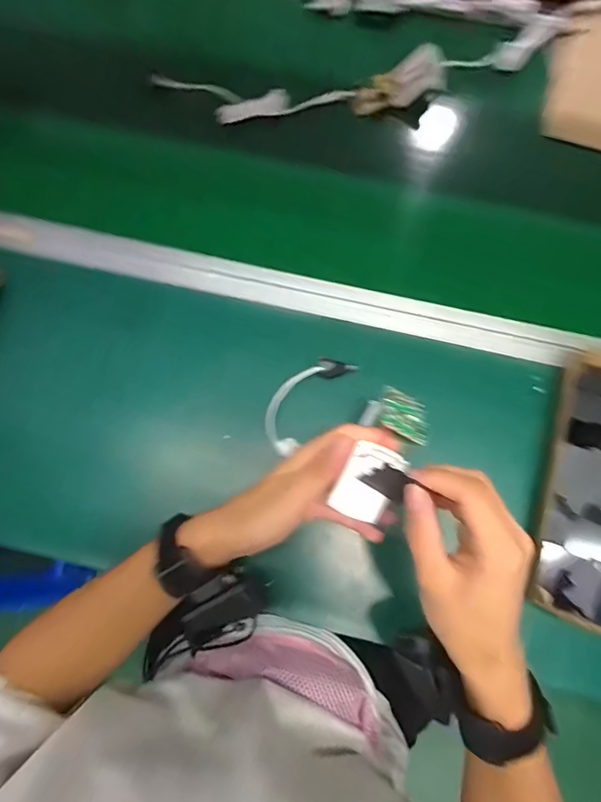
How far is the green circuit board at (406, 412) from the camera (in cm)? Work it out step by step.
Edge pixels: (379, 402), (428, 428)
True size ≈ 4.2 cm
Size in the image = √((428 − 379)² + (428 − 402)²) = 55 px
Focal length ≈ 440 px
Depth = focal length × true size / size in the image = 440 × 4.2 / 55 = 33.6 cm
